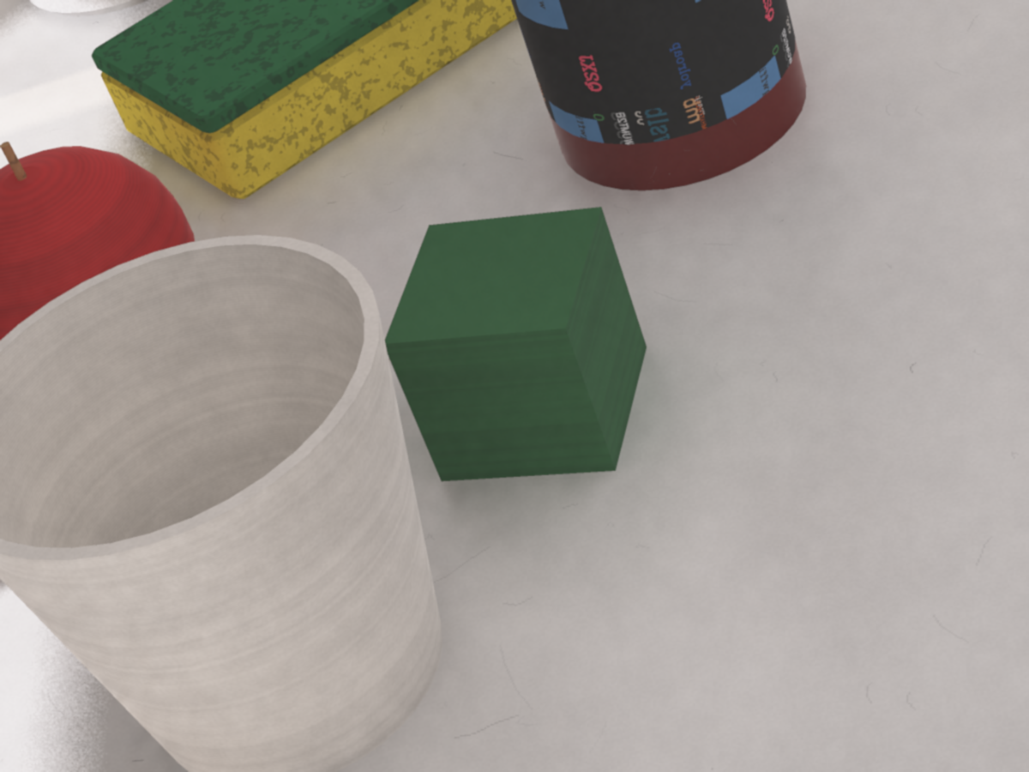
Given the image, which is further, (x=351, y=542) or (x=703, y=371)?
(x=703, y=371)

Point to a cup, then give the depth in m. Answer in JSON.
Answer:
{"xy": [259, 577], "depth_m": 0.387}

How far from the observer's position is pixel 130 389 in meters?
0.452

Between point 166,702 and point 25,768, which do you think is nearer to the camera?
point 166,702

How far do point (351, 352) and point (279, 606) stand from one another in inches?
2.42

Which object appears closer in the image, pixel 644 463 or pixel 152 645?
pixel 152 645

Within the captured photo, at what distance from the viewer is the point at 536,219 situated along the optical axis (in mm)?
486

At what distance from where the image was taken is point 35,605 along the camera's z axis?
0.399 metres

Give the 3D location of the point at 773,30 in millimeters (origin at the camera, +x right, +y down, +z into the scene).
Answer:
(66, -90, 543)

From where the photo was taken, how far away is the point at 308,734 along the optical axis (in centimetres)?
42.2

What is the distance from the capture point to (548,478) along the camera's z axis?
0.483 m

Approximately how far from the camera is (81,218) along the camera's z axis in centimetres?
52.2

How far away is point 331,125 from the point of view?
0.616 meters

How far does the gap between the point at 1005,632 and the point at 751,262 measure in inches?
5.50

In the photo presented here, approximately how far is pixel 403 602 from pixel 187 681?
0.151 ft

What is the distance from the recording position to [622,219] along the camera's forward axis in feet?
1.805

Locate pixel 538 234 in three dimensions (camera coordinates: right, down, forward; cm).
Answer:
(0.5, -3.4, 48.1)

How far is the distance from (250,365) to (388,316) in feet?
0.323
